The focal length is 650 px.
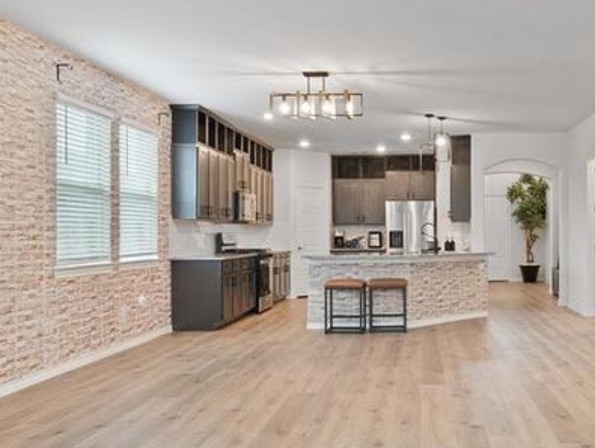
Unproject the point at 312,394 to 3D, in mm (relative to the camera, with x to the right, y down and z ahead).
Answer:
(122, 1220, 4649)

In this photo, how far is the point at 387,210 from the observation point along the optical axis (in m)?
11.6

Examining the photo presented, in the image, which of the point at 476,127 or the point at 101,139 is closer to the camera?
the point at 101,139

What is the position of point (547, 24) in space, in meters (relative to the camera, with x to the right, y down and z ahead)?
(1.86, -1.49, 4.63)

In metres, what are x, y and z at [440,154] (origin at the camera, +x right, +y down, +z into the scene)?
(2.37, -1.14, 10.48)

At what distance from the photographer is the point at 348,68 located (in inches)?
241

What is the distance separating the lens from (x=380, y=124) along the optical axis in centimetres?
896

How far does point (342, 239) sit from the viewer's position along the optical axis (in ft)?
39.6

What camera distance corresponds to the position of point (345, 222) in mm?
12089

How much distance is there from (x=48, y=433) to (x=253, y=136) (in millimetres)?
7128

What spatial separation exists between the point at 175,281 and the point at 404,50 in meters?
4.21

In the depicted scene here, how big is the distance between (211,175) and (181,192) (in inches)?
21.1

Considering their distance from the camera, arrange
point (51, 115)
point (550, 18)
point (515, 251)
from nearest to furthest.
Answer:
point (550, 18), point (51, 115), point (515, 251)

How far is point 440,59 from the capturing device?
5.66 m

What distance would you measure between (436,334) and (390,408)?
329 centimetres

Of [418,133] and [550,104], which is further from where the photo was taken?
[418,133]

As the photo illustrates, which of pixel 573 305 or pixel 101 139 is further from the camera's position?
pixel 573 305

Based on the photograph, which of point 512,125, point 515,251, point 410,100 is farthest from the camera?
point 515,251

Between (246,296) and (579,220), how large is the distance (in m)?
4.88

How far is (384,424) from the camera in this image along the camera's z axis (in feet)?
12.5

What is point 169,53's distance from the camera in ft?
19.2

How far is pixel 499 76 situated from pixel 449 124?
8.97 feet

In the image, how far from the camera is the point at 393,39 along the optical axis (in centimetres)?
517
